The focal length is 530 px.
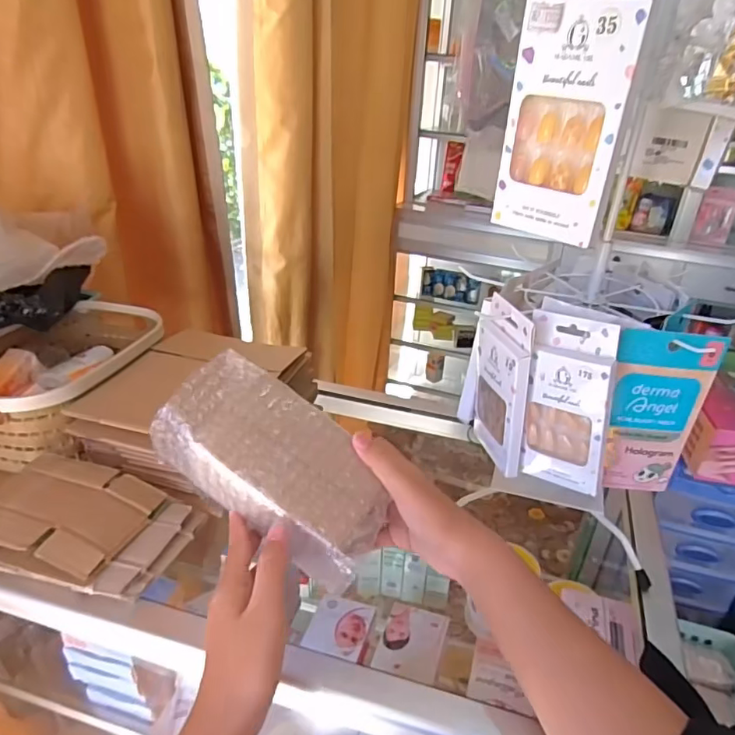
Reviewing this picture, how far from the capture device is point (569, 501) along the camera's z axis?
0.480 meters

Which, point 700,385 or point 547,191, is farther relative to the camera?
point 700,385

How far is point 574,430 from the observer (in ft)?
1.322

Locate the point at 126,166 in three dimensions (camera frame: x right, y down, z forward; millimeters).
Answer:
(-374, -313, 872)

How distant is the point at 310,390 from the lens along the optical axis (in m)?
0.655

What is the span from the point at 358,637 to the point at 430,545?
11.80 inches

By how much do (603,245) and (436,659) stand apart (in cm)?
46.0

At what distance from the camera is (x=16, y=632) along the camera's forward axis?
59.5 centimetres

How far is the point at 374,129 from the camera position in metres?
1.464

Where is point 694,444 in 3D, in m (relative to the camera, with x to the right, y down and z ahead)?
(0.355, 0.084, 0.540)

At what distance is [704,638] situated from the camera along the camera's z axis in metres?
0.580

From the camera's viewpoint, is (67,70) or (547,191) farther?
(67,70)

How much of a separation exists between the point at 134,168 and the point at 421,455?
151.5 cm

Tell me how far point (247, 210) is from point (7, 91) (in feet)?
1.791

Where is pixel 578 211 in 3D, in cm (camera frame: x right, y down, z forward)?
(12.2, -8.9, 29.7)

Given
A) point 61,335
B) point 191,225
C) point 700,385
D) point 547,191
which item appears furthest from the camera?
point 191,225

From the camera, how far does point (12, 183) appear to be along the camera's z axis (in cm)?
78.0

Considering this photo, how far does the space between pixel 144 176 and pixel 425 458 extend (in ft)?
4.937

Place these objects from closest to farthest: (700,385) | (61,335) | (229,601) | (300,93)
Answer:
(229,601)
(700,385)
(61,335)
(300,93)

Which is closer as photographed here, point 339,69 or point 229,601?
point 229,601

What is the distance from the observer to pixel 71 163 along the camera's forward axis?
0.791m

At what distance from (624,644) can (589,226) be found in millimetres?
379

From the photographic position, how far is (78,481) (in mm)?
487
